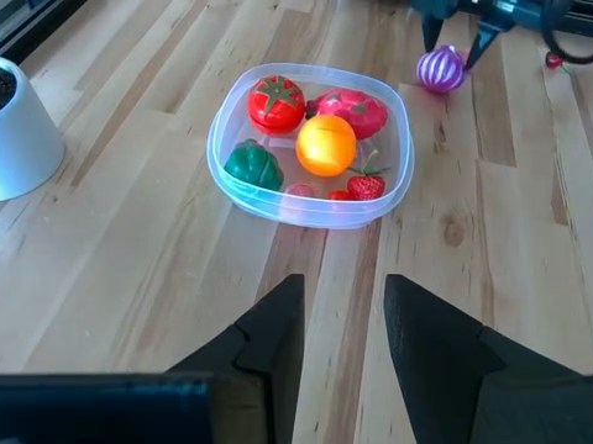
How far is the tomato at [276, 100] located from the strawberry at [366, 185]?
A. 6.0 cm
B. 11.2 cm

B

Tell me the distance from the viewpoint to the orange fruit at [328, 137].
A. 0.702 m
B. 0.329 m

B

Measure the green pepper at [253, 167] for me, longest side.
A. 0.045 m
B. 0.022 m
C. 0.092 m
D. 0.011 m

A

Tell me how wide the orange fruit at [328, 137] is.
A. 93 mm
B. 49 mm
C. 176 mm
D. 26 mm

B

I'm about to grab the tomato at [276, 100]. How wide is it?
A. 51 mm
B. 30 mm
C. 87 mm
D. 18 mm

A

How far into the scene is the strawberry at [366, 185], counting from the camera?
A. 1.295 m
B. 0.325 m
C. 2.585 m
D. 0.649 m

B

